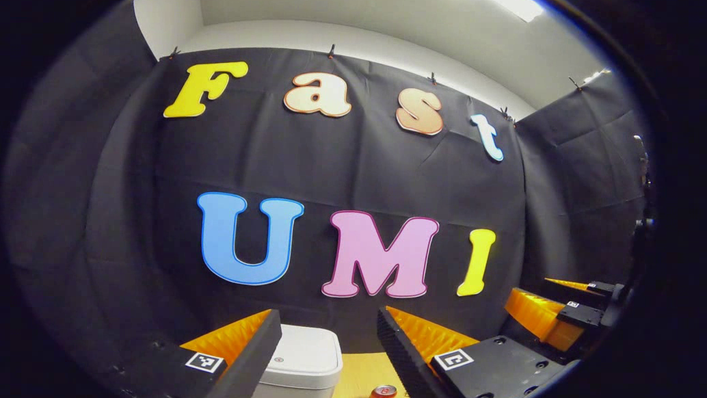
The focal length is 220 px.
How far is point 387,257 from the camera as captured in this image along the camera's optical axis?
0.661m

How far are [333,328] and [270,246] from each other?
387 mm

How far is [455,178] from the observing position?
2.434ft

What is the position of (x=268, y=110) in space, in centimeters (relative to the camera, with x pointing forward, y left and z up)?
(63.9, 27.5, 34.3)

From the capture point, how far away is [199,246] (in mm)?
533

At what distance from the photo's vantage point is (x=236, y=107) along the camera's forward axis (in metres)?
0.605

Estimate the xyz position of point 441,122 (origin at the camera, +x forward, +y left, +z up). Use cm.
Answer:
(77.4, -35.6, 34.7)

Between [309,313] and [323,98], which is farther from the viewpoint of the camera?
[323,98]

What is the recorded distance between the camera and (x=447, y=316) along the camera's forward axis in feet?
2.256

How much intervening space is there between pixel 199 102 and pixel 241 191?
431 mm

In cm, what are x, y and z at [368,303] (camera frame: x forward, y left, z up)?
(64.2, -5.7, -38.5)

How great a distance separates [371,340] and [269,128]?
0.908 m

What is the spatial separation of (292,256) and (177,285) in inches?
17.36

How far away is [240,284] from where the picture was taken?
1.834 ft

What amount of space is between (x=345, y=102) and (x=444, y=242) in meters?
0.649

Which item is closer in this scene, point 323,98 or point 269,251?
point 269,251

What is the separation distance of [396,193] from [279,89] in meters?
0.581

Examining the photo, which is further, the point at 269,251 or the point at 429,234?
the point at 429,234

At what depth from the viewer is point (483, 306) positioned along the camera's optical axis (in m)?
0.719

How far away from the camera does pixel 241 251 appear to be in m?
0.569

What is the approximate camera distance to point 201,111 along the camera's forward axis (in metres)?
0.567
